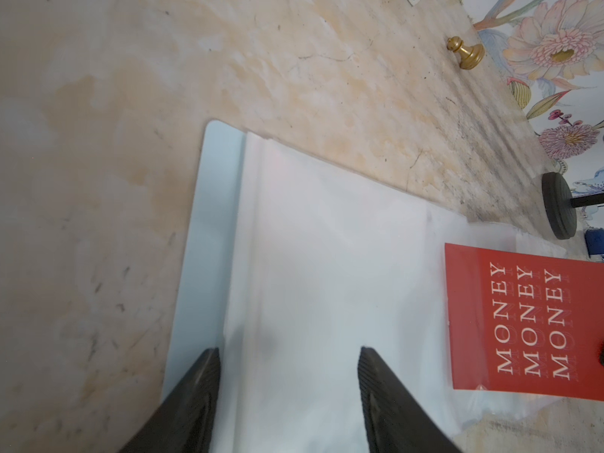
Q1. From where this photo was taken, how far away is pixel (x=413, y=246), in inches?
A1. Roughly 7.3 inches.

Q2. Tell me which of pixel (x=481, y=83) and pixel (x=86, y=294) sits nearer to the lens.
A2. Pixel (x=86, y=294) is nearer.

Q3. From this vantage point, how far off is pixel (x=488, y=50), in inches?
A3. That's 15.0 inches.

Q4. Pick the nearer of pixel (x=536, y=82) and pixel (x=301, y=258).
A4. Pixel (x=301, y=258) is nearer.

